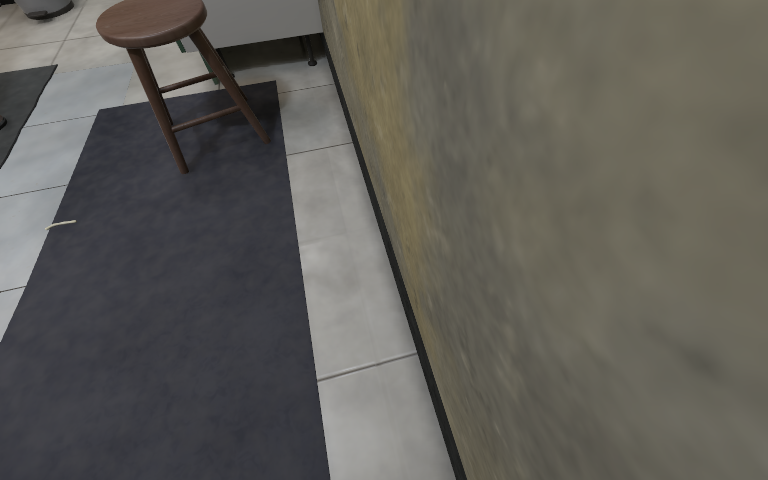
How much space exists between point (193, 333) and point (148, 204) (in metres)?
0.522

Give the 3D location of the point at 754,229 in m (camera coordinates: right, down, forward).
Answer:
(0.103, -0.003, 0.091)

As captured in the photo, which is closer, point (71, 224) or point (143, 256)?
point (143, 256)

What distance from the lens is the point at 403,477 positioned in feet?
2.218

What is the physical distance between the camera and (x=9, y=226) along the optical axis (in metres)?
1.058

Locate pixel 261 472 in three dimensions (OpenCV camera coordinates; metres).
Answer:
(-0.256, 0.486, 0.684)

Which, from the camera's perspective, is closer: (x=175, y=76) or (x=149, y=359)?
(x=149, y=359)

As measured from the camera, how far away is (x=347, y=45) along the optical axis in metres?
0.790

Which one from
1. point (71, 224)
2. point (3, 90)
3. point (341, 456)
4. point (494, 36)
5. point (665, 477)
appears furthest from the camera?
point (3, 90)

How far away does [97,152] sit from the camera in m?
1.237

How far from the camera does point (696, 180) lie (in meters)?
0.103

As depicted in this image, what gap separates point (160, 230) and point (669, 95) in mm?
1221

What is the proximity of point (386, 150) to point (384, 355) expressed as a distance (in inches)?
19.50

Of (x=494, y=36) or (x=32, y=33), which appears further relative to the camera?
(x=32, y=33)

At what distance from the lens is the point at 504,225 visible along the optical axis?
23.0 centimetres

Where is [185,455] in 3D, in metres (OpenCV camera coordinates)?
(-0.426, 0.463, 0.704)

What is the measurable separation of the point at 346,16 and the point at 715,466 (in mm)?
838

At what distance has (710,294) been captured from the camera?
106 mm

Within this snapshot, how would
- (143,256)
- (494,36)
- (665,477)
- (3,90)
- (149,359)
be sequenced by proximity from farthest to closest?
(3,90) > (143,256) > (149,359) > (494,36) > (665,477)

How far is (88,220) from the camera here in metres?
1.060

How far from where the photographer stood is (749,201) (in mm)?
91

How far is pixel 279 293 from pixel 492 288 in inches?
29.21

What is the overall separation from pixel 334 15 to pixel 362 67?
38.6 centimetres
